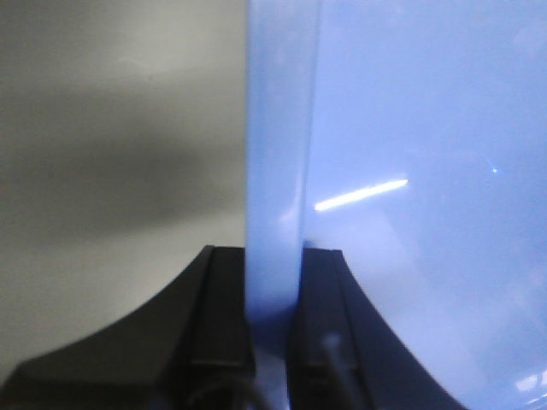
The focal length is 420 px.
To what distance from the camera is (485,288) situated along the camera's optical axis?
0.202 m

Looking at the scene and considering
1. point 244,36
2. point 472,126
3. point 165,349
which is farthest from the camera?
point 244,36

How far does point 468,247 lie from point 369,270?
0.048m

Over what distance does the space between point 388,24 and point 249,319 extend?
0.147 metres

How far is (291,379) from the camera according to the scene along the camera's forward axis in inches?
3.25

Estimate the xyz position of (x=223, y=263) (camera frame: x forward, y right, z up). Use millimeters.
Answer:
(102, -10, -18)

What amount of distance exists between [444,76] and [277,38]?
5.20 inches

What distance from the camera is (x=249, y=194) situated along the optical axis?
0.081 meters

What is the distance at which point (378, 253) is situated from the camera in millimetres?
187

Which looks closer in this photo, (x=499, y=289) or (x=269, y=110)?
(x=269, y=110)

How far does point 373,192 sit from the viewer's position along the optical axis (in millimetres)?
182

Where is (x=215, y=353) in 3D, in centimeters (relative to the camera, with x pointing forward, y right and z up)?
(7.6, -0.9, -3.0)

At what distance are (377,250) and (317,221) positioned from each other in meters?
0.030

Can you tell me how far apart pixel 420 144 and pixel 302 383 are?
0.432 ft

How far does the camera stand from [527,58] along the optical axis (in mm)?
168

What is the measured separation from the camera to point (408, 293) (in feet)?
0.660

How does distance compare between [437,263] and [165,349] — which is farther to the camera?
[437,263]

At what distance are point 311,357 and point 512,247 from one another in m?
0.164

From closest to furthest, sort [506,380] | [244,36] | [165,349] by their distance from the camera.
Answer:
[165,349]
[506,380]
[244,36]

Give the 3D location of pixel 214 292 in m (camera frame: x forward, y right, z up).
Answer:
(0.092, -0.011, -0.023)

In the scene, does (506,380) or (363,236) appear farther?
(506,380)

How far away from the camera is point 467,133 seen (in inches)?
6.98

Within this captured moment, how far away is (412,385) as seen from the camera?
65 mm
